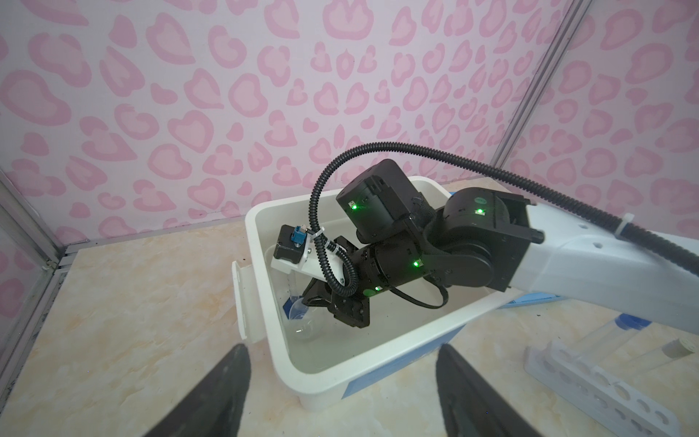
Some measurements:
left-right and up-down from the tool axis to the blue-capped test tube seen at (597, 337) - 33.6 cm right and 18.1 cm down
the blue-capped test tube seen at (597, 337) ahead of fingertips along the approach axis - 15.1 cm
